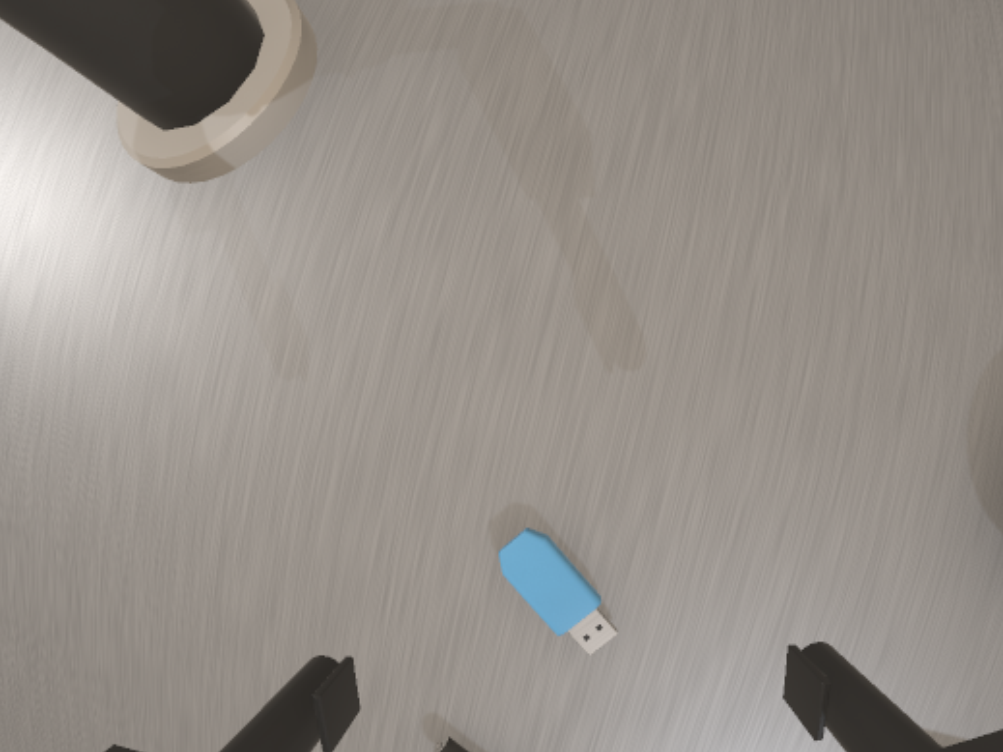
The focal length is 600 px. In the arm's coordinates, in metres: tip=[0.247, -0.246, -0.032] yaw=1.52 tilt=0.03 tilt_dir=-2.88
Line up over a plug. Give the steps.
Plug: pixel (555, 588)
Where the gripper would land: (571, 604)
Error right in the image ≈ -0.004 m
Error up in the image ≈ 0.006 m
Image right, in the arm's axes = (cos(yaw), sin(yaw)) = (cos(1.52), sin(1.52)) = (0.051, 0.999)
Image up, in the arm's axes = (-sin(yaw), cos(yaw)) = (-0.999, 0.051)
Move = error right × image right + error up × image up = -0.004 × (0.051, 0.999) + 0.006 × (-0.999, 0.051) = (-0.006, -0.004) m
Target = tip + move = (0.247, -0.246) + (-0.006, -0.004) = (0.241, -0.250) m
Distance to move = √((-0.006)² + (-0.004)²) = 0.007 m
Lined up before moving (within 0.02 m)? 0.007 < 0.02, so yes
